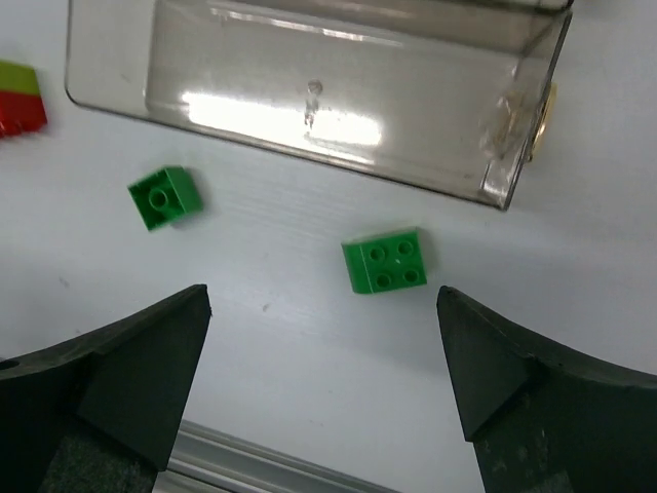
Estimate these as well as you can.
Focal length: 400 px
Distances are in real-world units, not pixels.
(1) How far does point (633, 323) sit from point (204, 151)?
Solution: about 0.28 meters
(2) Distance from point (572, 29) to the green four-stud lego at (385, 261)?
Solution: about 0.16 meters
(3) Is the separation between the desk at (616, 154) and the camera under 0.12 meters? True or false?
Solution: false
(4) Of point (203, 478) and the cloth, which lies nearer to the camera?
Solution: I don't see any cloth in this image.
